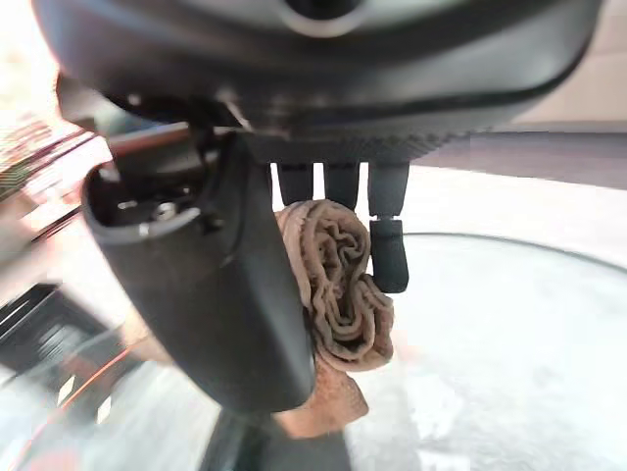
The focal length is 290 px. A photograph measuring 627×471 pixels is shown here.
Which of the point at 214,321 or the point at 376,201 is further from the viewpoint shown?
the point at 376,201

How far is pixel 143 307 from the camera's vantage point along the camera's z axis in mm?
64

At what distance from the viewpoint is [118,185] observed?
0.202 feet

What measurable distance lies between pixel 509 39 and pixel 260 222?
0.171ft

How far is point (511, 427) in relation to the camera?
11.3 cm

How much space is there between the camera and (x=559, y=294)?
14.1 cm

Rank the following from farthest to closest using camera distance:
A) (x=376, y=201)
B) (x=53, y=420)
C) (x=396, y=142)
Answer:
1. (x=53, y=420)
2. (x=376, y=201)
3. (x=396, y=142)

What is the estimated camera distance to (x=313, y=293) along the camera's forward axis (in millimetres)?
96

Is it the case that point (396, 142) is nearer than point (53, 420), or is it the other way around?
point (396, 142)

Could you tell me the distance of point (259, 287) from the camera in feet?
0.222

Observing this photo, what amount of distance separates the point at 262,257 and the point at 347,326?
0.048m

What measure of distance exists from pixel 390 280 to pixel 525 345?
7.3cm

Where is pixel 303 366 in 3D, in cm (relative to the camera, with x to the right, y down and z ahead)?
(-0.3, 3.7, 8.8)

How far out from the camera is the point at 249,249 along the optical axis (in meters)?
0.063

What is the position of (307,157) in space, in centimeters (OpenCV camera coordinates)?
(-0.1, -2.0, 7.0)

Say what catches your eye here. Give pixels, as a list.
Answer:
- folded cloth [337,293]

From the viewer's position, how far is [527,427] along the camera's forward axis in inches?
4.36

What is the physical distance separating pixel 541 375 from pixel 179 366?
138 mm
